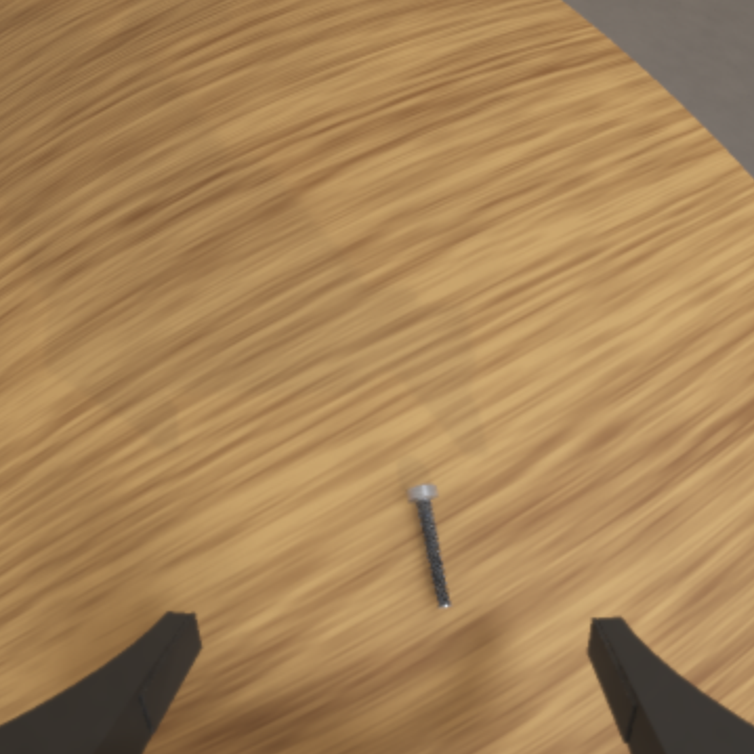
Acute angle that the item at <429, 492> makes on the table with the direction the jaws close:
79 degrees
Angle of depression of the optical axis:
68 degrees
